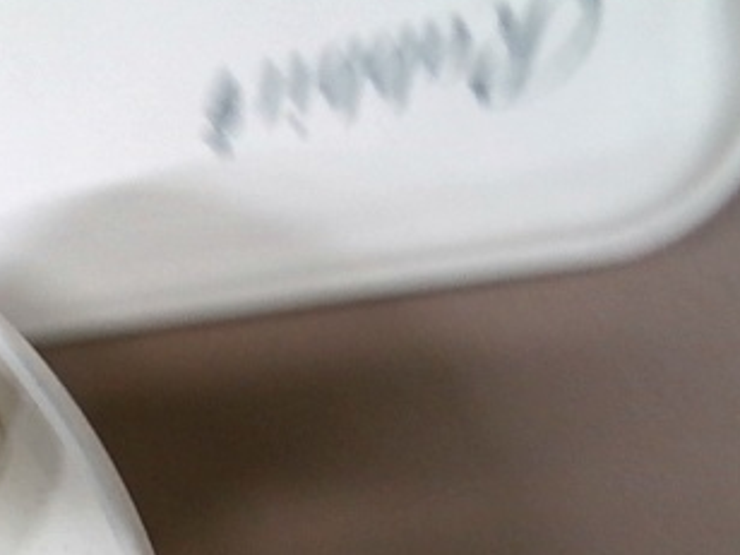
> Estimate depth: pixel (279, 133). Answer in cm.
20.9 centimeters.
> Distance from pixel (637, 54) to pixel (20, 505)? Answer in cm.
14.3 centimeters.
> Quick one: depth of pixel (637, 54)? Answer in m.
0.190 meters.
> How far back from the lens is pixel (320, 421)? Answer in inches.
8.3 inches.
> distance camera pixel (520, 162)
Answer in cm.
19.5 centimeters.
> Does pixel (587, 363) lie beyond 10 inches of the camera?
No.
